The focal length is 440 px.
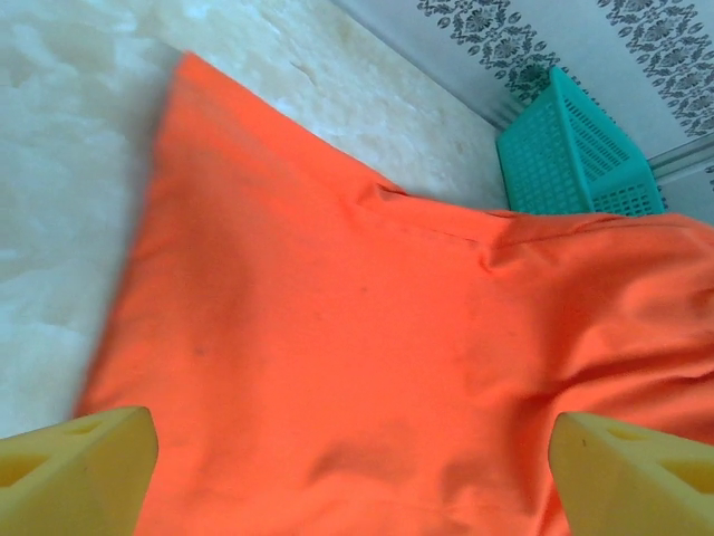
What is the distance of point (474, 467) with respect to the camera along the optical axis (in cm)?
32.6

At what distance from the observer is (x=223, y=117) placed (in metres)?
0.279

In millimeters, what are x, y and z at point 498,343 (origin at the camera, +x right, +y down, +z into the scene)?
(128, 62, 378)

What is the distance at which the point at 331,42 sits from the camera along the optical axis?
1.376 ft

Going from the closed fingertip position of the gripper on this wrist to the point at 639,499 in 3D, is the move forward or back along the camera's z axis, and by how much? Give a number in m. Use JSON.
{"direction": "back", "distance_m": 0.027}

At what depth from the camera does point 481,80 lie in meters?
0.583

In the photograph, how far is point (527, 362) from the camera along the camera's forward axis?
0.367 m

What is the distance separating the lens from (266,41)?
0.360 meters

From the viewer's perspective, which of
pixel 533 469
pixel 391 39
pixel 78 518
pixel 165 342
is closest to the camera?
pixel 78 518

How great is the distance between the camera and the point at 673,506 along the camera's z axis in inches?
2.38

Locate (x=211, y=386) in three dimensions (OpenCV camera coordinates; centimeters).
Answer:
(-7.3, 6.1, 23.2)

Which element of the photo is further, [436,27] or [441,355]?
[436,27]

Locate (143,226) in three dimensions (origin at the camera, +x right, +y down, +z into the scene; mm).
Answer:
(-115, -25, 243)

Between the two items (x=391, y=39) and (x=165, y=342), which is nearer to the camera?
(x=165, y=342)

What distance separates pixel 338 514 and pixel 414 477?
0.066 meters

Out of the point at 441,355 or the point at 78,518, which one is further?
the point at 441,355

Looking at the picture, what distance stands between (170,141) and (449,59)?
0.419 m

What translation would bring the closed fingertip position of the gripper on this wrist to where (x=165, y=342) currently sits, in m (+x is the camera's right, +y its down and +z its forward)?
(-0.096, 0.002, 0.132)

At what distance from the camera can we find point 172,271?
9.39 inches

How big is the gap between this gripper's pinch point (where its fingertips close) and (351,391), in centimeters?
20.4

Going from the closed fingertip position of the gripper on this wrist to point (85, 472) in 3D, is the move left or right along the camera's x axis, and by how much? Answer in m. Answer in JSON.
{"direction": "left", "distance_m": 0.044}

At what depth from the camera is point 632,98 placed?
618 mm

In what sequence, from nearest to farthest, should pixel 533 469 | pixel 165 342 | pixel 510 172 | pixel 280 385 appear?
pixel 165 342
pixel 280 385
pixel 533 469
pixel 510 172

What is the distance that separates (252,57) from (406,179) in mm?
178

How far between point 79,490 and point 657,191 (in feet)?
2.819

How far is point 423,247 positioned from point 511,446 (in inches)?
6.84

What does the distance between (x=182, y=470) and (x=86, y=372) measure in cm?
6.6
